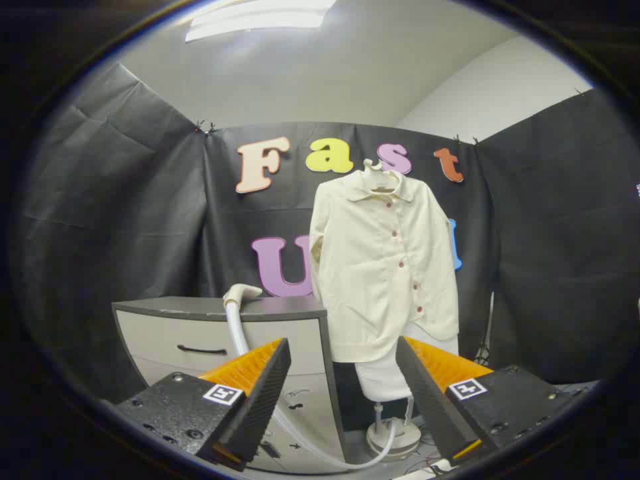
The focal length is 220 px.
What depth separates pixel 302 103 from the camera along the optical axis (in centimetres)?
193.7

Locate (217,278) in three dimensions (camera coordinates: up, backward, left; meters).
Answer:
(-0.181, -0.850, 0.441)

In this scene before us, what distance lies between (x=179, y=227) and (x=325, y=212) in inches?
23.80

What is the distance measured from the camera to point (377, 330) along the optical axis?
0.501m

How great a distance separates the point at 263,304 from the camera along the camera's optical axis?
48.8 centimetres

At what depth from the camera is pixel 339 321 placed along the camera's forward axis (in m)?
0.507

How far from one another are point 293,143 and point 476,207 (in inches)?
41.95

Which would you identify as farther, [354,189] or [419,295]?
[354,189]

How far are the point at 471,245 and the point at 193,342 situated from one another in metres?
1.219

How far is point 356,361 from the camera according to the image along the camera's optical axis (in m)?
0.468

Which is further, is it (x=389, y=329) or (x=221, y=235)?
(x=221, y=235)

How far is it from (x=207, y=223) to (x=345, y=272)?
0.675 m

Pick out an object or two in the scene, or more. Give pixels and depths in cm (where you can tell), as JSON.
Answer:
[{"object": "grey drawer cabinet", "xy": [213, 333], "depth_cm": 35.7}, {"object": "stand", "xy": [390, 433]}, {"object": "cream shirt", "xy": [383, 263], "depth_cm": 56.4}]

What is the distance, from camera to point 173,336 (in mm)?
345

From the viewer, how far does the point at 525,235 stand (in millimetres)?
777

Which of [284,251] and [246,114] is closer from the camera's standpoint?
[284,251]

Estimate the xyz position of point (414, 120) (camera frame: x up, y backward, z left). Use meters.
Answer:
(1.600, -1.977, -1.023)

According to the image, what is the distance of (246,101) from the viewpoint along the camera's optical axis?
1.755m
